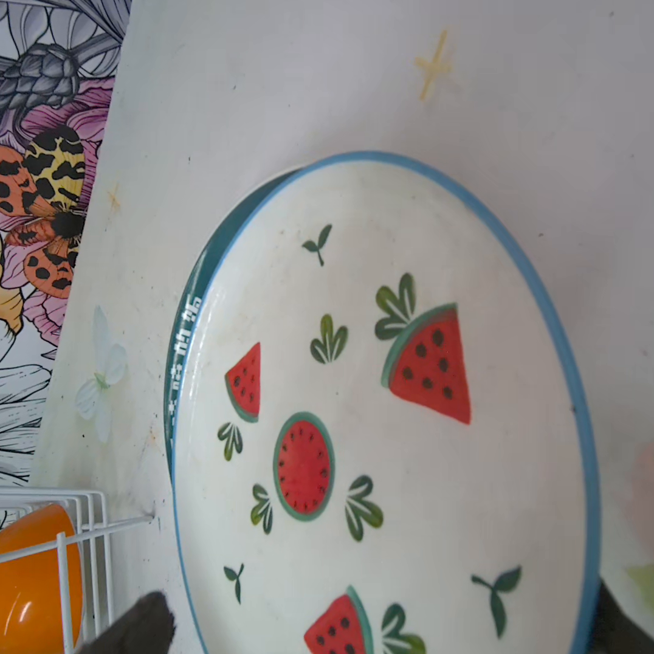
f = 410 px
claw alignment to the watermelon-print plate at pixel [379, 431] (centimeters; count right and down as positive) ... 0.5, -0.8
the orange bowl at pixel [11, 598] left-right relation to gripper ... left
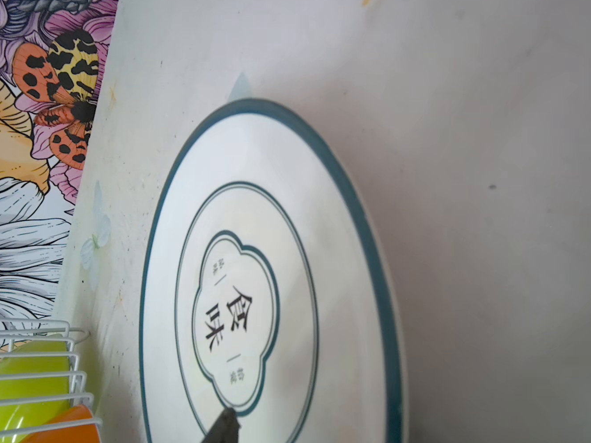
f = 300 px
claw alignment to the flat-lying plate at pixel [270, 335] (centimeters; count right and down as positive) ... -1.1, -0.9
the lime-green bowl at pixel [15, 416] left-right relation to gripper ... left
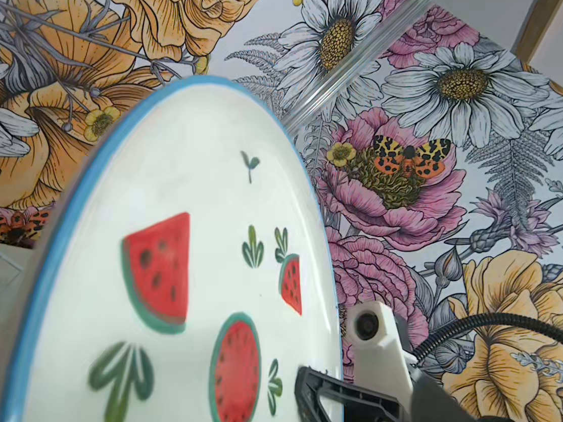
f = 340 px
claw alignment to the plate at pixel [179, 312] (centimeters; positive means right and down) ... -2.5, -1.4
